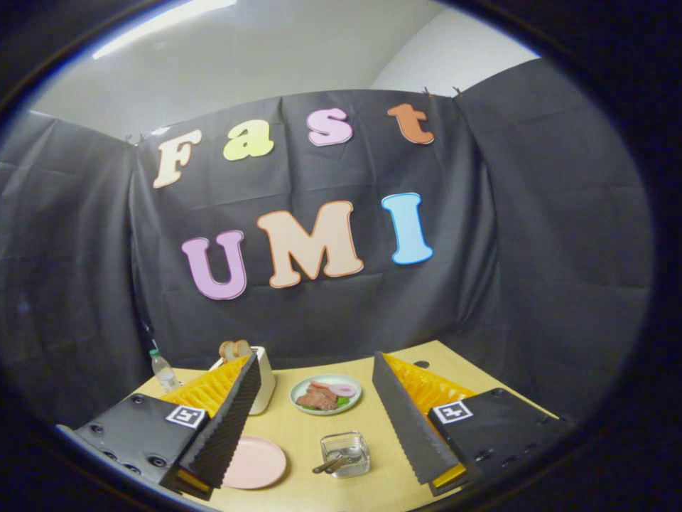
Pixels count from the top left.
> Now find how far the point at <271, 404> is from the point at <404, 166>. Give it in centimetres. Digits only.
108.6
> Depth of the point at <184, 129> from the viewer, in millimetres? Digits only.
840
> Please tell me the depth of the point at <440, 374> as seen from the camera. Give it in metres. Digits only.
0.570
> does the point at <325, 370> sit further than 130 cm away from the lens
Nope
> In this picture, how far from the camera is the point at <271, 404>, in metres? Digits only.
0.506
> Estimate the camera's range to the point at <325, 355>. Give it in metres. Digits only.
0.839
